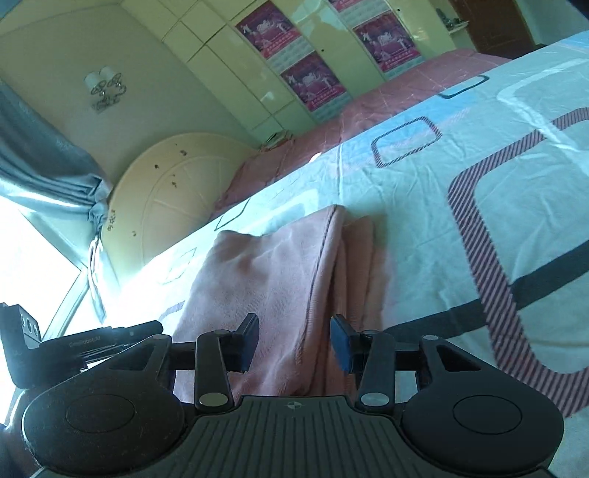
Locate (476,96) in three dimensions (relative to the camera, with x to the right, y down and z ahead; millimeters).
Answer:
(281, -246, 307)

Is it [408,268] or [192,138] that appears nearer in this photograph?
[408,268]

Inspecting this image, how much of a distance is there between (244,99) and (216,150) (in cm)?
71.4

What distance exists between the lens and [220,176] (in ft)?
6.270

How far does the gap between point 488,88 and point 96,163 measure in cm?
146.1

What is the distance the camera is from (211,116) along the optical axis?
2111mm

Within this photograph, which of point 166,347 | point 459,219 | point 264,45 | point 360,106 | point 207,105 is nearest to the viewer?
point 166,347

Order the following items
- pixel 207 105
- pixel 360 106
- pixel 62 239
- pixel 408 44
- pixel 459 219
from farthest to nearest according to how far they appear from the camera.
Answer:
pixel 207 105, pixel 408 44, pixel 360 106, pixel 62 239, pixel 459 219

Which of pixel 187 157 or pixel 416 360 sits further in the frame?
pixel 187 157

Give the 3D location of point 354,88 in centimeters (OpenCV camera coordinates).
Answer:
(50.7, -142.0, 201.2)

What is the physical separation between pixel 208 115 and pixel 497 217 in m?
2.410

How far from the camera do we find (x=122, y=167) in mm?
1323

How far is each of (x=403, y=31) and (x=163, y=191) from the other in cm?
218.0

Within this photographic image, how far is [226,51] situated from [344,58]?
1027 millimetres

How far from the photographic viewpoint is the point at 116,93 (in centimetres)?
126.8

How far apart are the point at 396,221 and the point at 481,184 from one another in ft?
0.328

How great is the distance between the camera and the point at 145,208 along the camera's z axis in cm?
132.6

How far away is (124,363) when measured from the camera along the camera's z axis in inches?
2.71

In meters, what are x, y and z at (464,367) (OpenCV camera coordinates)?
(0.051, 0.034, 0.067)

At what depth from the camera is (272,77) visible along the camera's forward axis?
6.734 ft

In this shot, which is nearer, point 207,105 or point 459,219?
point 459,219

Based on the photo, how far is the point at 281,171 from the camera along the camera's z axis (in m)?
1.644

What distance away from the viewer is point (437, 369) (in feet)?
0.212
